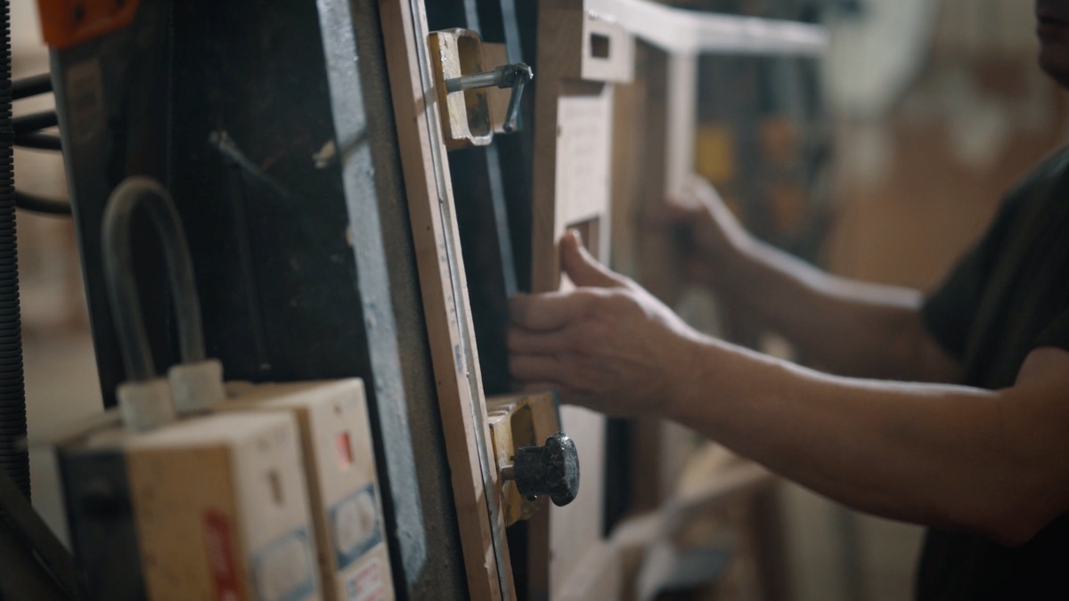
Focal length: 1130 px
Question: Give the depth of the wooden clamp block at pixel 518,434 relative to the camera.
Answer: approximately 974 mm

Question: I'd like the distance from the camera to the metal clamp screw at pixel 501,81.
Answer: approximately 895 mm

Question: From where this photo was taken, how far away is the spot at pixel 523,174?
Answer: approximately 1071 mm

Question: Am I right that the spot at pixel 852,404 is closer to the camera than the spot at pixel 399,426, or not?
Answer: no

